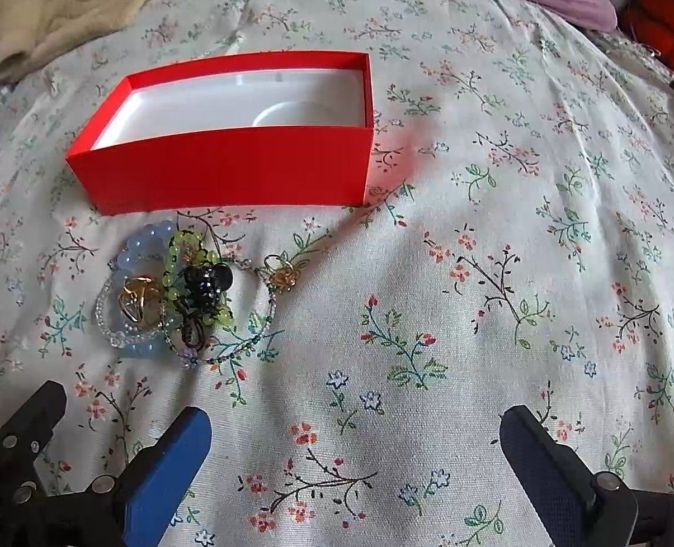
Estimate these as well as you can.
Let me know the depth of the spot at [319, 487].
Around 128 millimetres.
Let me know the depth of the spot at [90, 345].
Around 160 millimetres.
Let me know the depth of the spot at [574, 205].
Around 206 millimetres.
Let me know the depth of the spot at [375, 367].
Around 157 millimetres.
Let me know the depth of the spot at [646, 408].
Around 133 millimetres.
Let me know the depth of the spot at [106, 343].
Around 162 millimetres.
the camera and the spot at [294, 136] more than 120 millimetres apart?
Yes.
